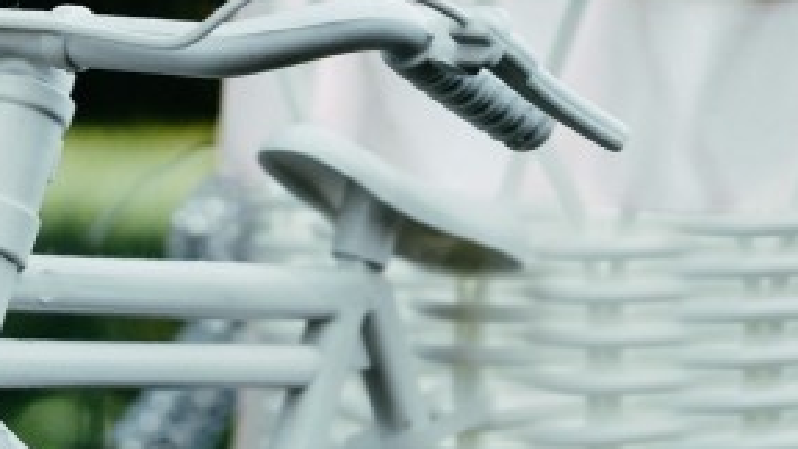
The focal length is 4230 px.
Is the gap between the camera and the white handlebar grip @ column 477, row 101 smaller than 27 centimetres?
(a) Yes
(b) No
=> (b) No
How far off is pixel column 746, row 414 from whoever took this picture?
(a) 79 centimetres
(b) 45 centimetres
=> (b) 45 centimetres
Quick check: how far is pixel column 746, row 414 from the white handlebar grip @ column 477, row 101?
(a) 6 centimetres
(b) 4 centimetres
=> (a) 6 centimetres
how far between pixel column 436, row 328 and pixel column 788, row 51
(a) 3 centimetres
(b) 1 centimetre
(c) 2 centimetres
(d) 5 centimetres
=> (d) 5 centimetres
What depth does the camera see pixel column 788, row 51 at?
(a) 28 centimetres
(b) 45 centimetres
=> (b) 45 centimetres
